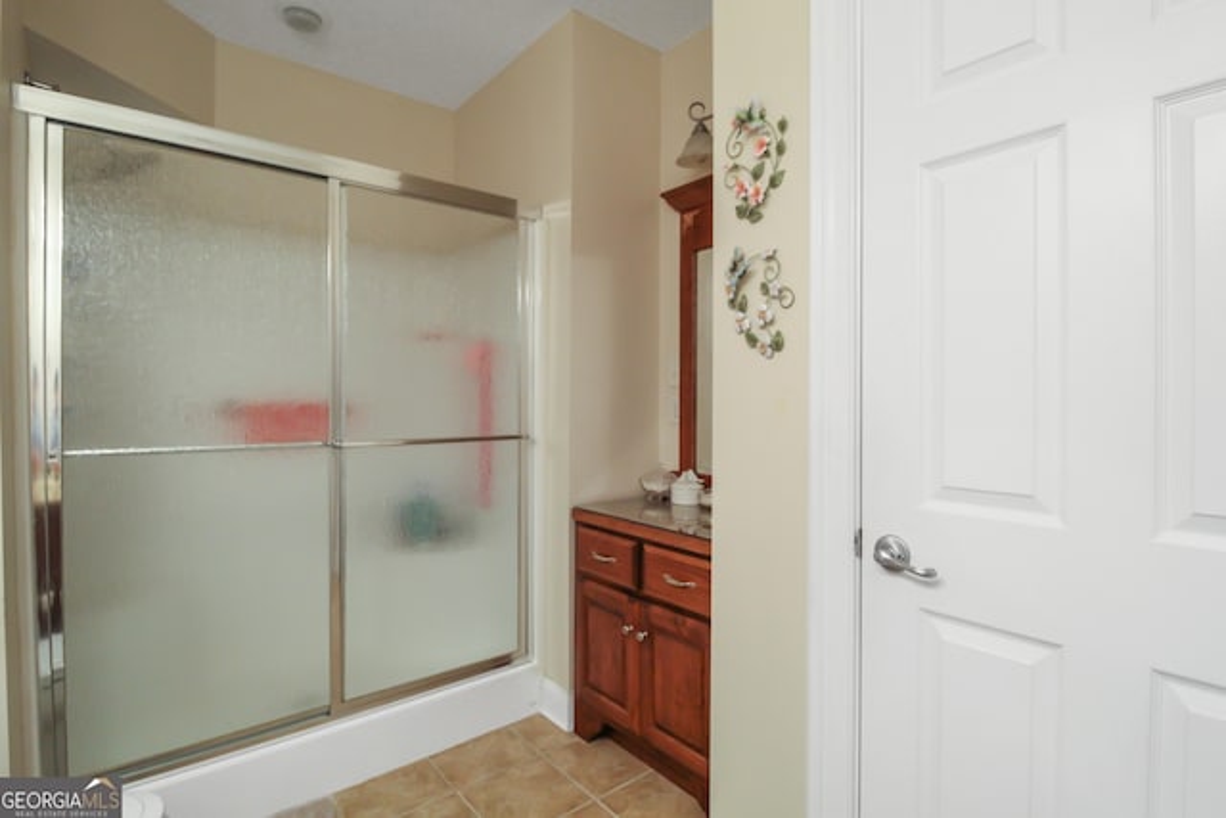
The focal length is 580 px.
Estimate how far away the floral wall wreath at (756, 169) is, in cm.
132.4
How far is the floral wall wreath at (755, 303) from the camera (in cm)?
132.1
